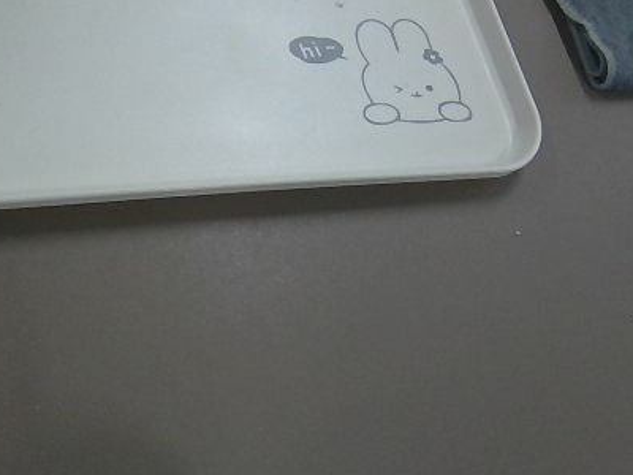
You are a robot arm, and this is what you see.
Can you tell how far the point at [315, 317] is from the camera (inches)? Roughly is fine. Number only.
12
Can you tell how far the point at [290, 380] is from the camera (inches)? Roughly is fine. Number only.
11
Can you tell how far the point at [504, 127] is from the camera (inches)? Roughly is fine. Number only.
15
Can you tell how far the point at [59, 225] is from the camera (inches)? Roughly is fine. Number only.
11
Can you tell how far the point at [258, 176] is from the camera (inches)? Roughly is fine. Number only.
13
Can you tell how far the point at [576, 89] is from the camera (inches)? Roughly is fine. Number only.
16
